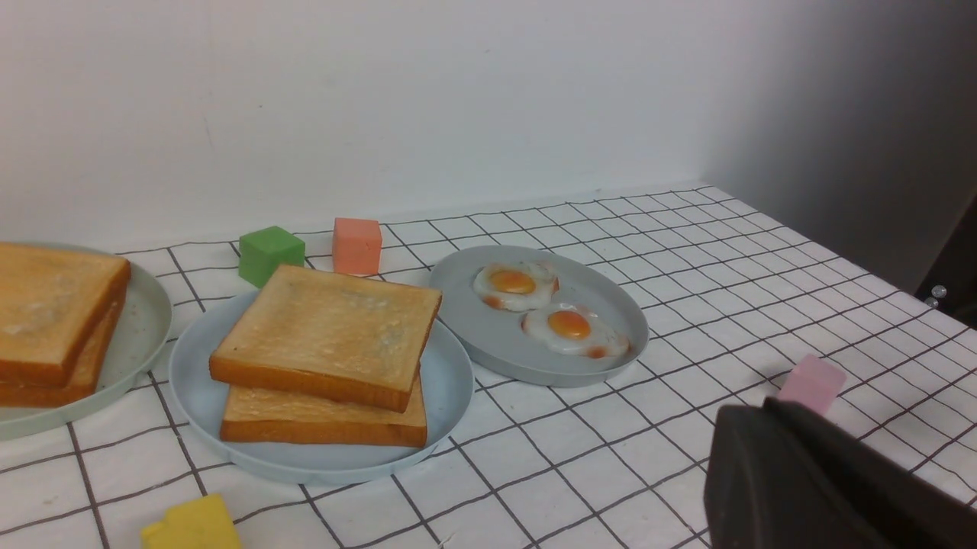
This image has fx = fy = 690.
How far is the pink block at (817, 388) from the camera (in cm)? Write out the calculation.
Real size ≈ 4.0 cm
Opposite edges: (789, 374), (836, 397)
Size in pixels = √((836 - 789)² + (397 - 374)²) = 52 px
Depth = focal length · real size / size in pixels = 690 · 4.0 / 52 = 53.1 cm
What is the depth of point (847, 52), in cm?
105.7
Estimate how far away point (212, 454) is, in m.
0.396
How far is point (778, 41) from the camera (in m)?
0.945
